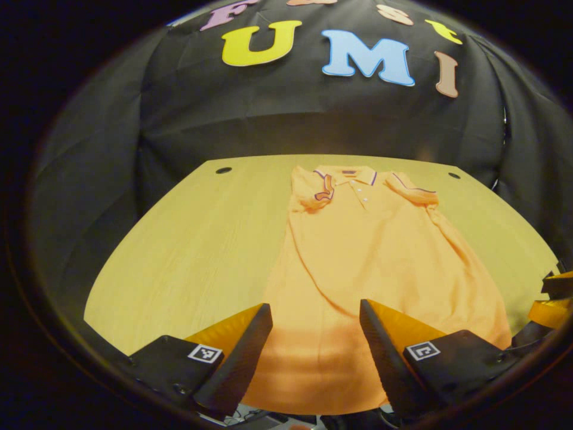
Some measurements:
In this picture, how far from the camera is the orange polo shirt at (362, 262), in centimeters?
About 25.6 centimeters
In this picture, how far from the camera is the wooden table at (200, 238), in centimeters?
About 34.0 centimeters
In this picture, how far from the camera is pixel (354, 125), in centimeters?
About 65.0 centimeters
